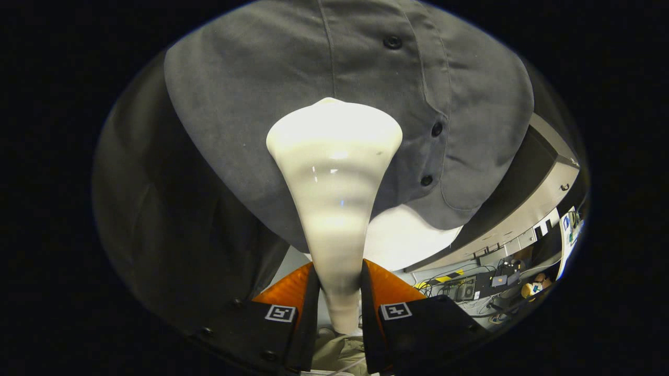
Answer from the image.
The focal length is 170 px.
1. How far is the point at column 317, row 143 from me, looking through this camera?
Around 11.3 centimeters
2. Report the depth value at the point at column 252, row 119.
Around 13.6 centimeters
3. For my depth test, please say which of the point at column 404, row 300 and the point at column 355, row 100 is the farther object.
The point at column 355, row 100
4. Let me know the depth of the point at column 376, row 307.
Around 7.3 centimeters
